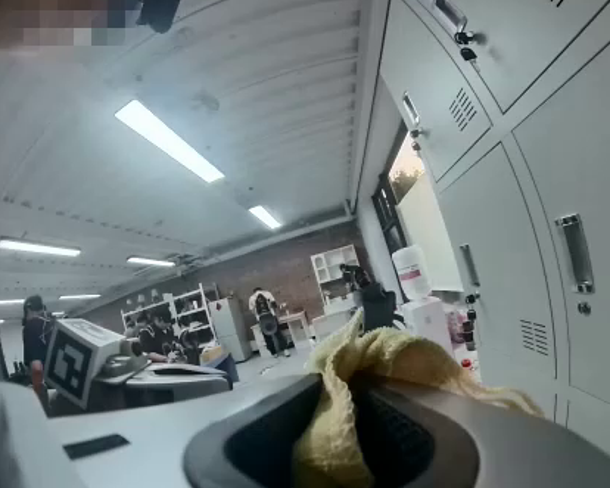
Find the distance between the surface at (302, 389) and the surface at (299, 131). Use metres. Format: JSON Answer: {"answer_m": 2.721}
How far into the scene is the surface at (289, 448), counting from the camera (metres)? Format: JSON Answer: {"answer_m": 0.071}
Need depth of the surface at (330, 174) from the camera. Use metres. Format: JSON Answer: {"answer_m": 3.637}
